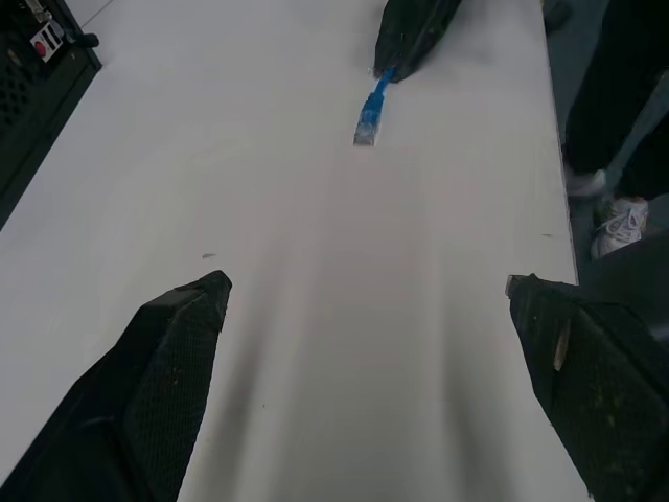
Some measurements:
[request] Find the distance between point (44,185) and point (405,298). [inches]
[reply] 9.0 inches.
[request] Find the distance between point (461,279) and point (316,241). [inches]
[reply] 2.7 inches.
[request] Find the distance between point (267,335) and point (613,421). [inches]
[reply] 5.1 inches.
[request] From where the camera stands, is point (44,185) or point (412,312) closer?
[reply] Point (412,312).
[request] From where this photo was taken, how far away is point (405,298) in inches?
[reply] 6.8 inches.
